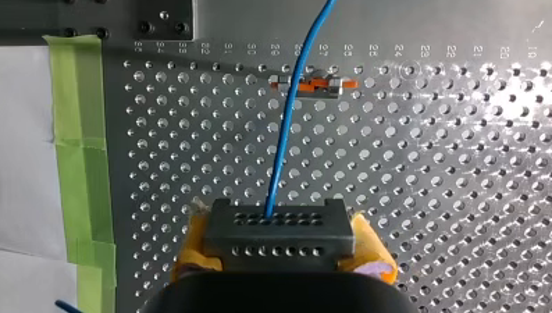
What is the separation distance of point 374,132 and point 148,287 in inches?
10.37

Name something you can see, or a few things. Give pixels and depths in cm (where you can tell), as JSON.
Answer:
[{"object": "blue cable", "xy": [285, 125]}, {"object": "grey connector block", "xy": [278, 233]}, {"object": "orange clip", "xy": [313, 84], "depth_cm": 19.9}]

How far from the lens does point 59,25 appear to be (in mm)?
373

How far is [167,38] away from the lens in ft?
1.172

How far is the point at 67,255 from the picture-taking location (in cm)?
41.3

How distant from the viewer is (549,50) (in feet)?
1.074

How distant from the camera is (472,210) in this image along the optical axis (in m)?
0.356

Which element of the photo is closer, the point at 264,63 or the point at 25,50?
the point at 264,63

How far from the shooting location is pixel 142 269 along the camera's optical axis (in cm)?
40.5

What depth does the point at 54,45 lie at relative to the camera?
0.375 m

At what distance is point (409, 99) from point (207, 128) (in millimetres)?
173

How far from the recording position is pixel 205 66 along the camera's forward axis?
36.2 centimetres

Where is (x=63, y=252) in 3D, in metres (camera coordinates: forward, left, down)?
(0.414, 0.212, 0.096)

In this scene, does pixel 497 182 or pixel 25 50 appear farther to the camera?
pixel 25 50

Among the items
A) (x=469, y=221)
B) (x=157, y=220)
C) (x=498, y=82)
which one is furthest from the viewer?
(x=157, y=220)

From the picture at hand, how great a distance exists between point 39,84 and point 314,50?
0.251m

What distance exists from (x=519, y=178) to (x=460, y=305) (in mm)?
123

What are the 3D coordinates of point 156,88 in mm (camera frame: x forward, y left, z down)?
(371, 106, -60)
